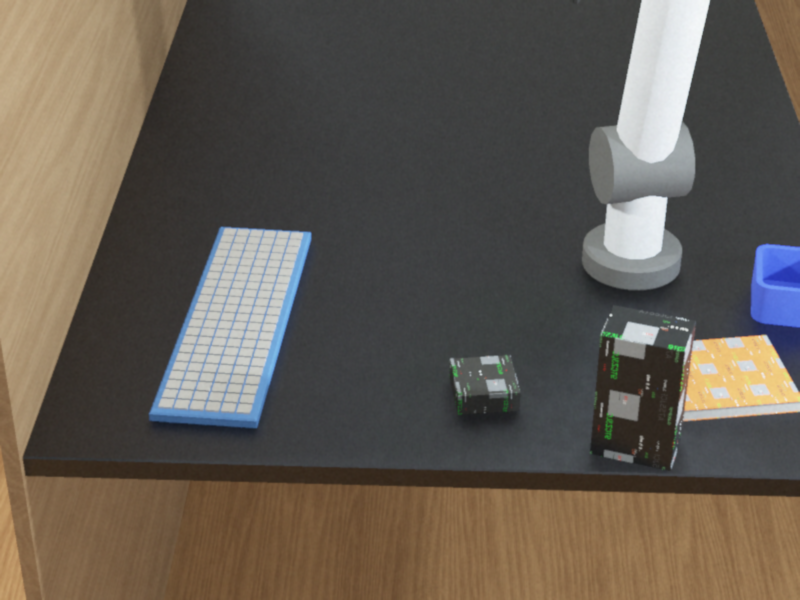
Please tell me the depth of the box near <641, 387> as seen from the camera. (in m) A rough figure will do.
Approximately 1.8 meters.
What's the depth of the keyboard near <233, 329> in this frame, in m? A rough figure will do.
Approximately 2.1 meters.
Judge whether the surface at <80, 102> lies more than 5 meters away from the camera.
Nope.
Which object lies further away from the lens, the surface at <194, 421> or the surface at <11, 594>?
The surface at <11, 594>.
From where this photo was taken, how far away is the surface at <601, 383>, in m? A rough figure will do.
Approximately 1.8 meters.
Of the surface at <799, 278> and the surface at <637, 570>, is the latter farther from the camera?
Yep.
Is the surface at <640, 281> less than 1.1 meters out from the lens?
Nope.
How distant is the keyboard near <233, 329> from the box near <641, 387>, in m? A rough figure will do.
Approximately 0.6 meters.
